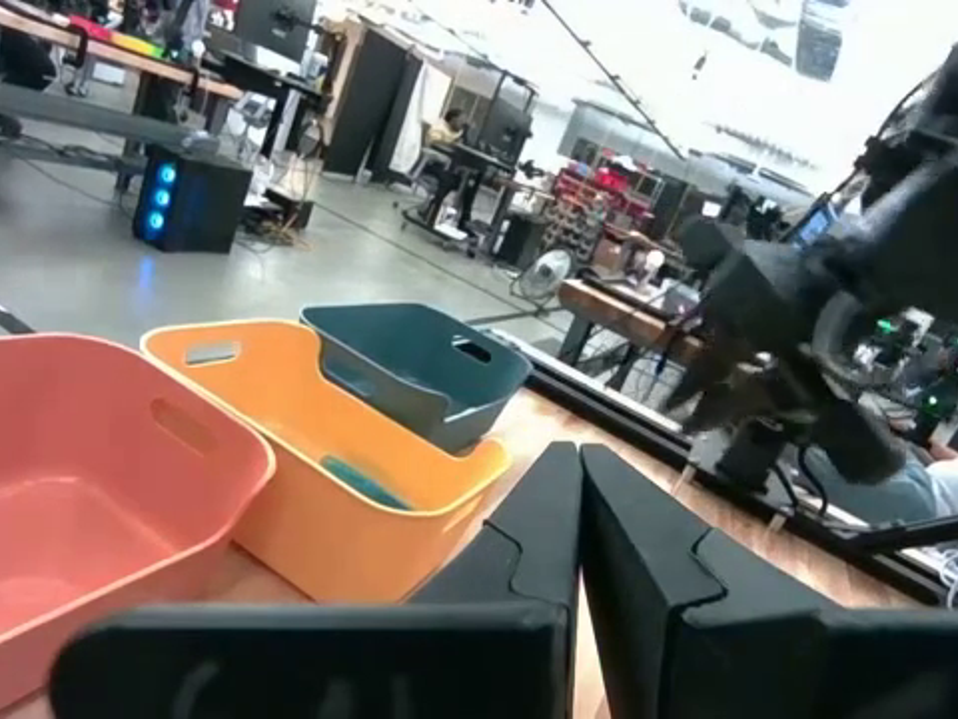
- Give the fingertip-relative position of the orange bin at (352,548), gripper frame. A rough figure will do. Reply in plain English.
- In the end effector's own frame, reaching the orange bin at (352,548) takes a move of 10 cm to the left, 13 cm down and 17 cm forward.
